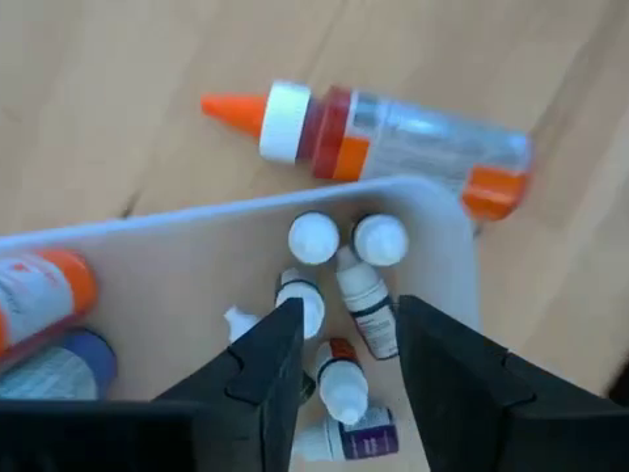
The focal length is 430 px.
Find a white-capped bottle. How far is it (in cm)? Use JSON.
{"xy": [363, 287], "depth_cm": 16.7}
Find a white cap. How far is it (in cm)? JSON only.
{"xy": [287, 102], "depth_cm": 15.1}
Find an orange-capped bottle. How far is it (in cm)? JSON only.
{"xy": [366, 137], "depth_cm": 14.6}
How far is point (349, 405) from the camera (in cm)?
15.6
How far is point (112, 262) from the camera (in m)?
0.184
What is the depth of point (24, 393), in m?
0.137
